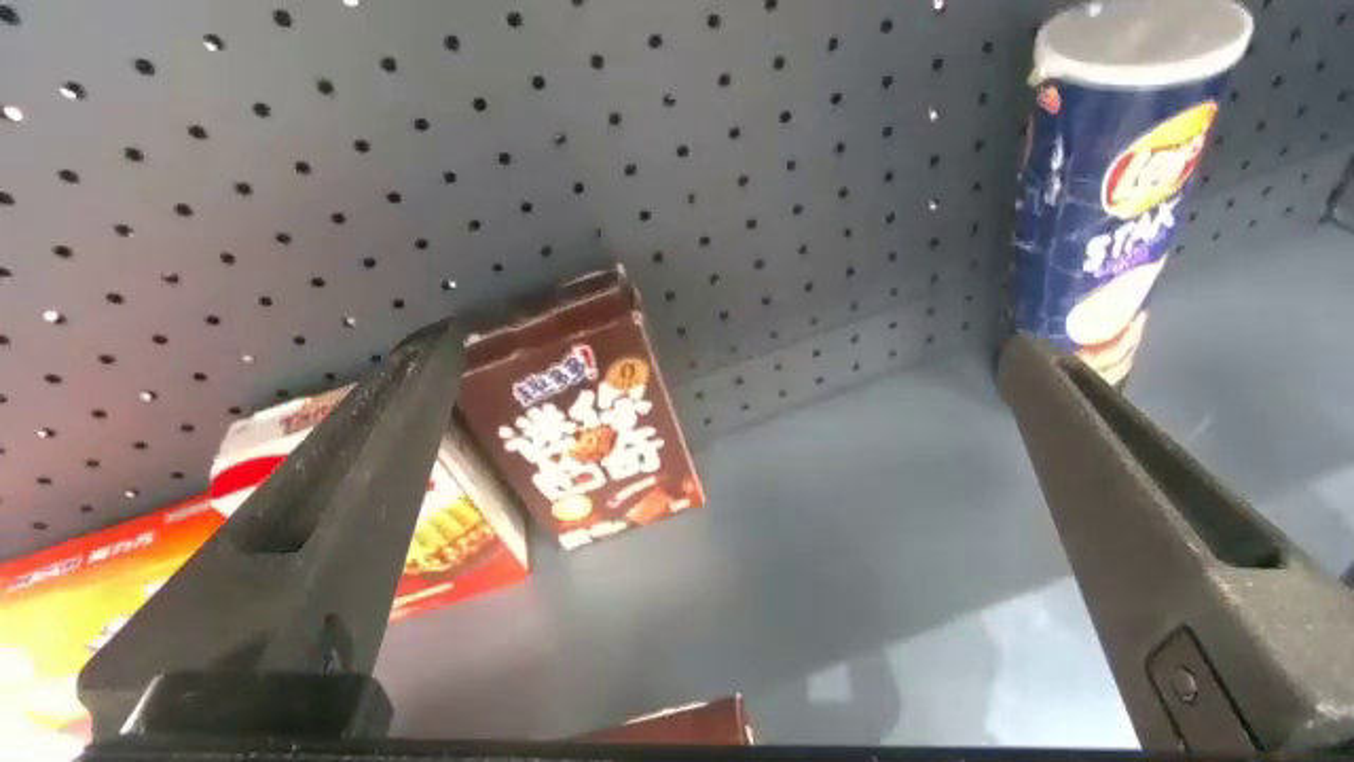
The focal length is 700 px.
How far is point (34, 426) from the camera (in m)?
0.315
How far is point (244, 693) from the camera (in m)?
0.063
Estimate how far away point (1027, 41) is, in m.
0.321
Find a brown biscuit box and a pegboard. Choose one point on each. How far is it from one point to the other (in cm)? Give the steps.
Brown biscuit box: pixel (565, 405), depth ≈ 33.0 cm
Pegboard: pixel (307, 172), depth ≈ 27.7 cm
Gap across the image ≈ 13.4 cm
Depth gap = 33.0 - 27.7 = 5.3 cm
Total distance = sqrt(gap across the image^2 + depth gap^2) = sqrt(13.4^2 + 5.3^2) = 14.4 cm
